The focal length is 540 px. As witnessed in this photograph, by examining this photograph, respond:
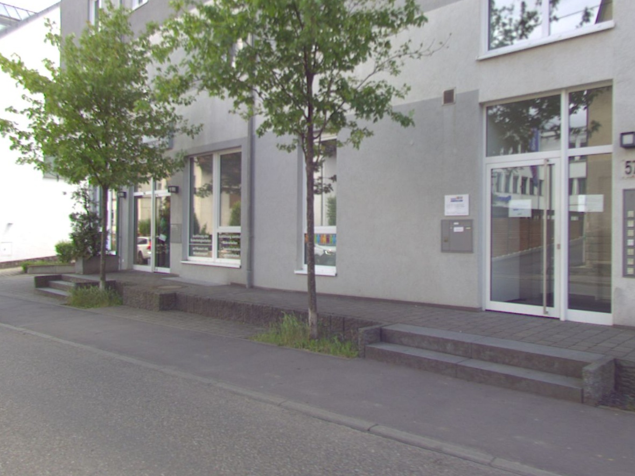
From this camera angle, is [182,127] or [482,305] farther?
[182,127]

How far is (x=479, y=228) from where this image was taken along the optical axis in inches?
305

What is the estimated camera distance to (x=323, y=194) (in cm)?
1247

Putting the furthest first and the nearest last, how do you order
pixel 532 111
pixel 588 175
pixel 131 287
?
1. pixel 131 287
2. pixel 588 175
3. pixel 532 111

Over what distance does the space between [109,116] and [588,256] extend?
992 centimetres

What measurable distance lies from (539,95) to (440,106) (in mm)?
1462

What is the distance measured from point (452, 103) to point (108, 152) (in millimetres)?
7137

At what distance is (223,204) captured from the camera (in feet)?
41.4

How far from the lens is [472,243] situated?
7.78 m

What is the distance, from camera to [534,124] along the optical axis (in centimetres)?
906

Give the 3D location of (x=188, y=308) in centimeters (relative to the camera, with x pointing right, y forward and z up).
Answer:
(-249, 1040, -132)

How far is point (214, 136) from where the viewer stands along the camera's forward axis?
1249cm

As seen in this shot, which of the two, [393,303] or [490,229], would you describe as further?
[393,303]

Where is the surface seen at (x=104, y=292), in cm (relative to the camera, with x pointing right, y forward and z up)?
(-464, 1175, -114)

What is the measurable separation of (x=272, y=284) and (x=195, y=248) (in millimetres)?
3594

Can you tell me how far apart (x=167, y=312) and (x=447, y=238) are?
221 inches

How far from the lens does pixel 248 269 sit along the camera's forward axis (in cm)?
1160

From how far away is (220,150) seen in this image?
40.6 ft

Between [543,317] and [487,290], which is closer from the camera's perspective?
[543,317]

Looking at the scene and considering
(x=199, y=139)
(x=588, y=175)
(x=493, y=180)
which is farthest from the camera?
(x=199, y=139)

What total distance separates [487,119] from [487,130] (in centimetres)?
14

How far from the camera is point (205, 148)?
41.8ft

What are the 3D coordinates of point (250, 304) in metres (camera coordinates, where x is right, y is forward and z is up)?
(-1.13, 9.09, -1.09)
